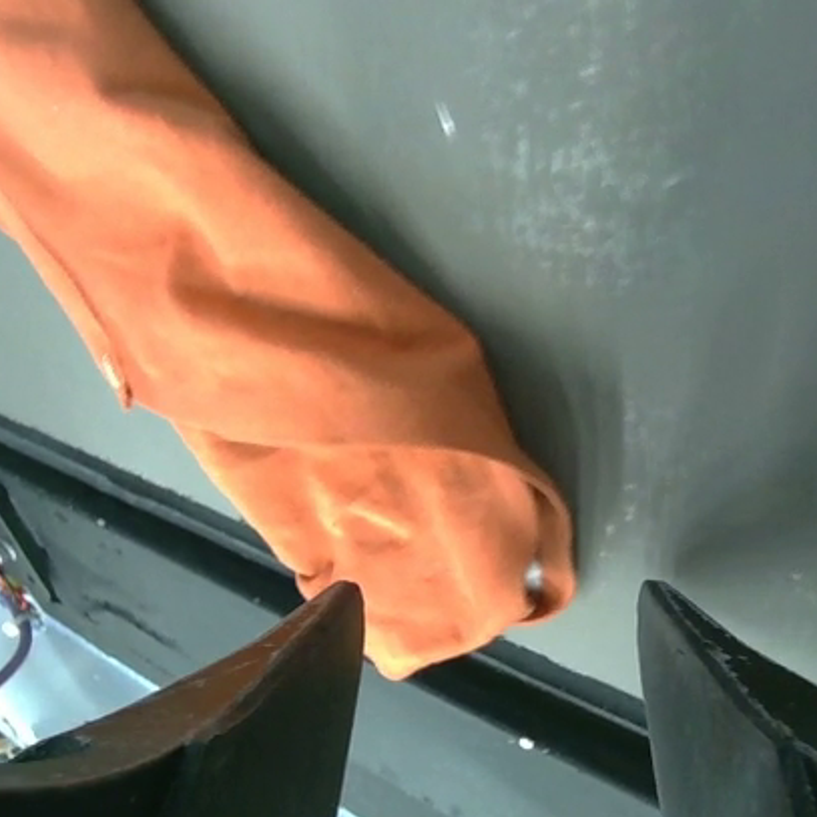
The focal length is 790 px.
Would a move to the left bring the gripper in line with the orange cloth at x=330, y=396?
Yes.
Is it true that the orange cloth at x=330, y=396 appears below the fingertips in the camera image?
No.
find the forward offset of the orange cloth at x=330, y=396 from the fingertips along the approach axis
Approx. 22mm.
